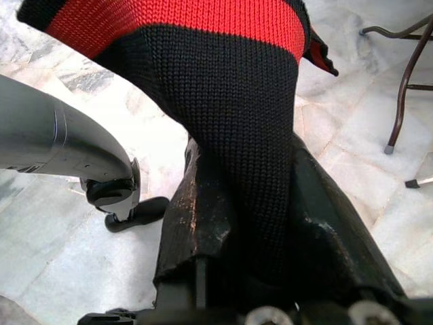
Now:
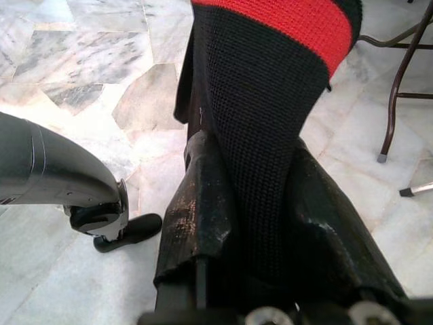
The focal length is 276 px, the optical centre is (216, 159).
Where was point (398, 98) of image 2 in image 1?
[407, 90]
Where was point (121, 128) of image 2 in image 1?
[132, 114]
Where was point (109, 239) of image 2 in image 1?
[120, 219]
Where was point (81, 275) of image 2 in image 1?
[93, 253]
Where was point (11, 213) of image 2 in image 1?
[27, 193]
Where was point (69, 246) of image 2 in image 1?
[81, 225]
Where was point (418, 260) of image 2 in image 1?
[420, 250]
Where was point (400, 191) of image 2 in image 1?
[406, 182]
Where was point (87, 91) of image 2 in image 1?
[100, 77]
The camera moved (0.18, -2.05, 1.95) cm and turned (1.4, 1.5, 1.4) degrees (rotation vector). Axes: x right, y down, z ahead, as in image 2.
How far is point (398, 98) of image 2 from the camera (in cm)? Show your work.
Match in image 1: (407, 90)
Lens distortion: small
Without the rotation = (407, 90) rotated by (-1.4, -1.5, -1.4) degrees = (394, 94)
Disparity in x = 394 − 398 = -4 px, too small to triangulate
Depth ≈ 108.8 cm
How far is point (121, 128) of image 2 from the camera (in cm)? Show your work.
Match in image 1: (132, 114)
Lens distortion: small
Without the rotation = (132, 114) rotated by (-1.4, -1.5, -1.4) degrees = (123, 123)
Disparity in y = 123 − 128 = -5 px, too small to triangulate
Depth ≈ 90.0 cm
